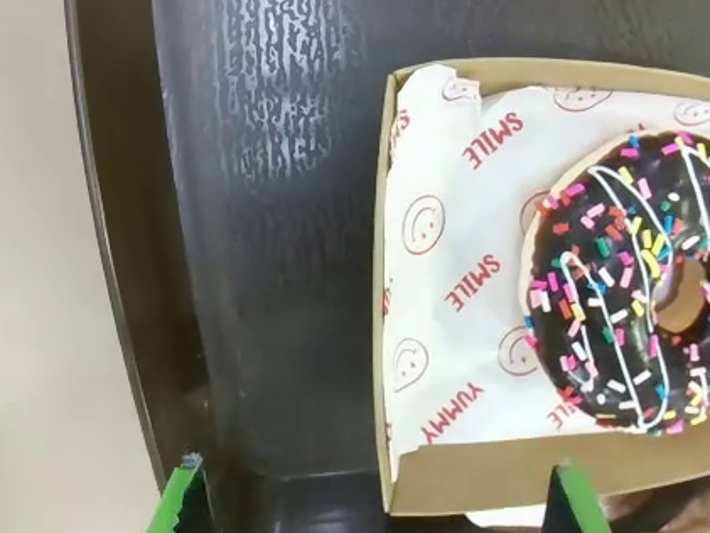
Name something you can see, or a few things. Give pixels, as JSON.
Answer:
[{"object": "sprinkled donut", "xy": [655, 284]}]

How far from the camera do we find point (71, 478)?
17.33 inches

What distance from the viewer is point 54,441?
1.412 feet

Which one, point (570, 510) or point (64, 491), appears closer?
point (570, 510)

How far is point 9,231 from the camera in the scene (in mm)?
385

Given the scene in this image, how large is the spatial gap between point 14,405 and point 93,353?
0.297 ft

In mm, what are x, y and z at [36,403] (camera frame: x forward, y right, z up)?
(420, -248, -104)

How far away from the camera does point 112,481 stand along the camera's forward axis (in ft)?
1.455

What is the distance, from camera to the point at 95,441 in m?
0.433

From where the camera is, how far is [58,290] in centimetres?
39.9

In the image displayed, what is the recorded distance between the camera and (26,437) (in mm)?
428

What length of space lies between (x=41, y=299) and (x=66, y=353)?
44 millimetres

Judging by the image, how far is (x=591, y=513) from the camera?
0.109 metres

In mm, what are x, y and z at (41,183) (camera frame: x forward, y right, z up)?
(378, -214, 60)

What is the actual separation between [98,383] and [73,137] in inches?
7.10

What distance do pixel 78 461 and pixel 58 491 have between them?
4.2 cm
